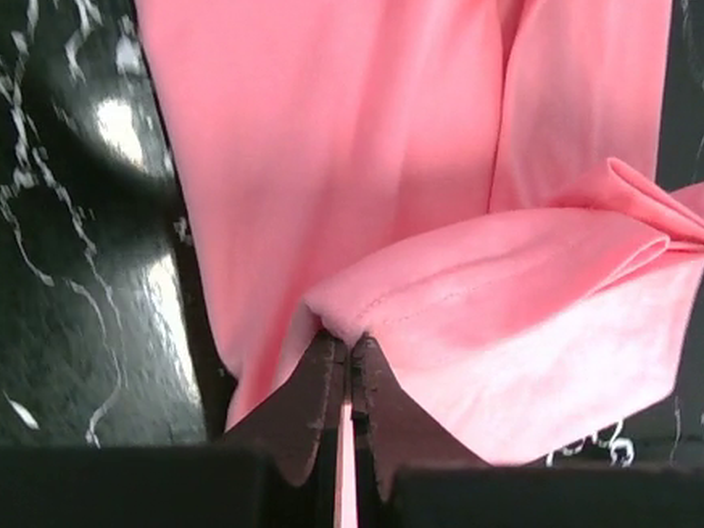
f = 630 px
Query: Need depth of point x=250, y=385 from the camera.
Result: 8.2 inches
Query: What depth does the camera see point x=571, y=110 at?
Result: 9.0 inches
Query: What is the distance between the camera and point x=422, y=179?
Result: 8.2 inches
Query: Now find how far point x=347, y=239 is from point x=571, y=110.
Result: 3.9 inches
